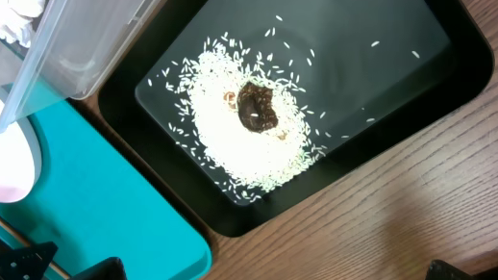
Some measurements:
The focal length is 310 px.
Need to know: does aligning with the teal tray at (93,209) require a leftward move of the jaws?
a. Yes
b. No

a.

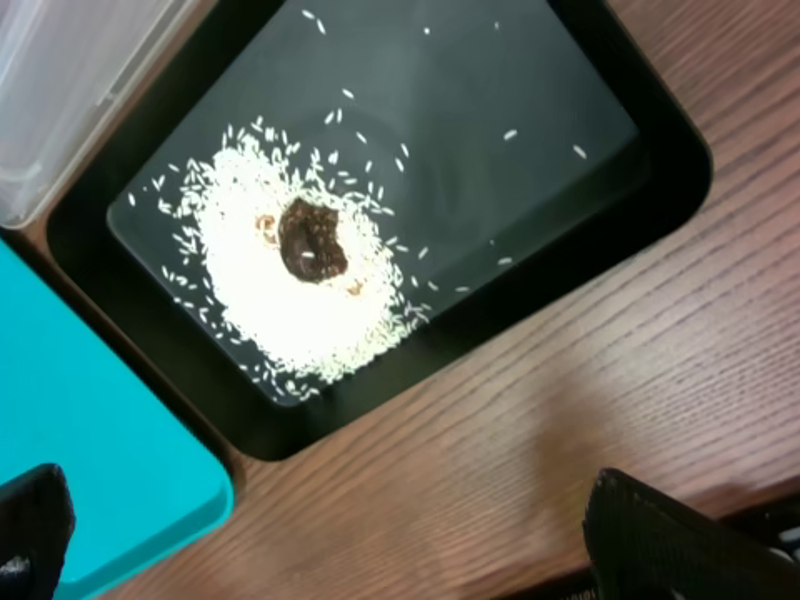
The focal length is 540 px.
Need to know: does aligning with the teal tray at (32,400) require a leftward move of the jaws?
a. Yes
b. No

a.

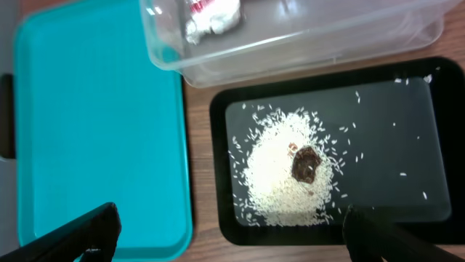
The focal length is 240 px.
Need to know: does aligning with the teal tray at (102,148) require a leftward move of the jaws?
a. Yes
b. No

a.

